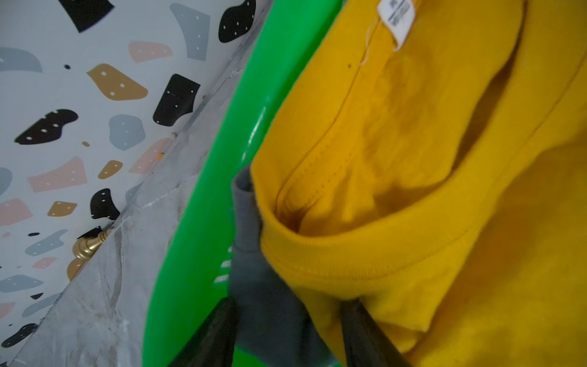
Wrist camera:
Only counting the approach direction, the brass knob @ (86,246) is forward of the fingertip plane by 5.2 inches.
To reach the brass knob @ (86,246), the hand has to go left.
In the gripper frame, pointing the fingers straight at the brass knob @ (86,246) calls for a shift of 9.8 inches to the left and 3.3 inches down.
